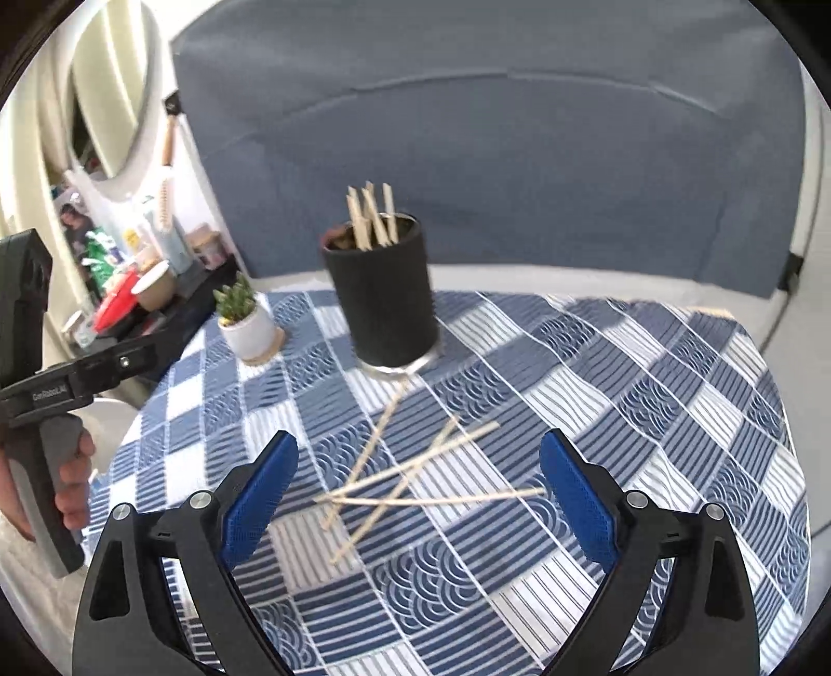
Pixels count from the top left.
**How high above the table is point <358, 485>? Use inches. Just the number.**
0.0

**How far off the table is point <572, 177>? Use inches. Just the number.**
6.5

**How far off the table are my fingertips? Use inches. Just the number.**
6.6

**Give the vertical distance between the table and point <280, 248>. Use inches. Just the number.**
2.4

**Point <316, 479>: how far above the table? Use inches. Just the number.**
0.0

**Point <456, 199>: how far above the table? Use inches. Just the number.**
4.9

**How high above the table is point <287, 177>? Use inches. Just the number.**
8.0

